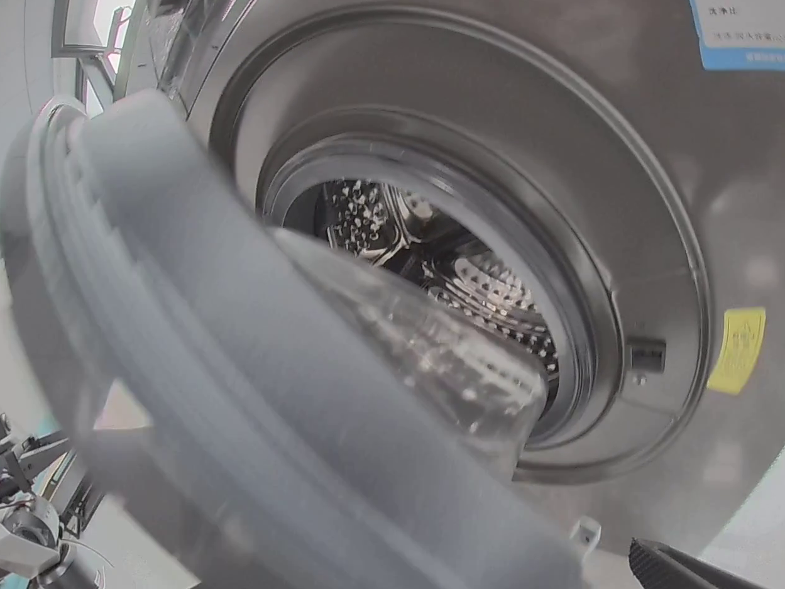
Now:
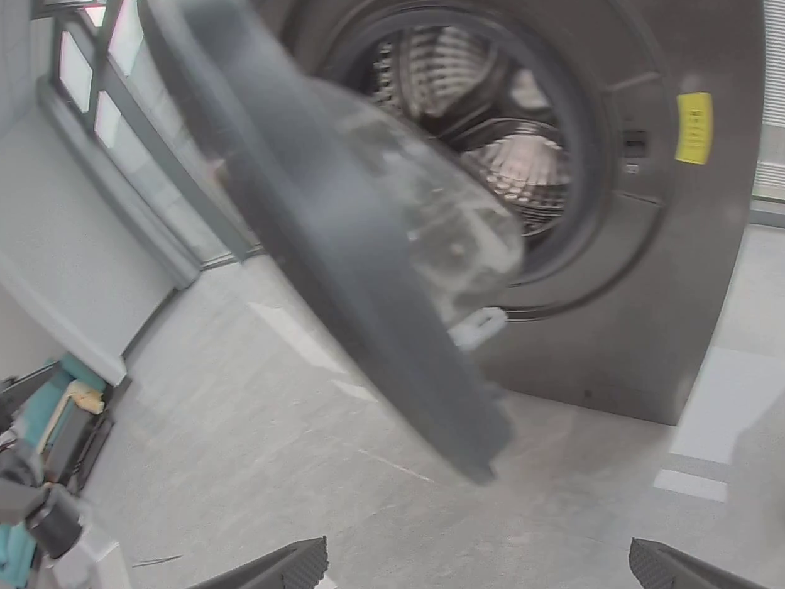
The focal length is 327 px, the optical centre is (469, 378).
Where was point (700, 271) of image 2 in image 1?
[714, 479]
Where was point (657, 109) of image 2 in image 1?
[686, 315]
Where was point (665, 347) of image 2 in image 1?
[668, 522]
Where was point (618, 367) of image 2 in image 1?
[616, 527]
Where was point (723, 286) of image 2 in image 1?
[740, 491]
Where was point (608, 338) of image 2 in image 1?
[605, 508]
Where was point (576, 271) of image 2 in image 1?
[568, 455]
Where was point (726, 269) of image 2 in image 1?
[746, 479]
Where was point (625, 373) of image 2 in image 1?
[625, 531]
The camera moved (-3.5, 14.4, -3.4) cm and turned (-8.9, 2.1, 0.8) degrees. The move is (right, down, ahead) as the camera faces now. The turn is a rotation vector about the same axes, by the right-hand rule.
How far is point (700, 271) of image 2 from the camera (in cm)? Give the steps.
Same point in image 1: (714, 479)
Lens distortion: too large to triangulate
Depth by eye ≈ 26.5 cm
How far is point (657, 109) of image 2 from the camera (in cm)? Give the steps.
Same point in image 1: (686, 315)
Lens distortion: too large to triangulate
Depth by eye ≈ 17.3 cm
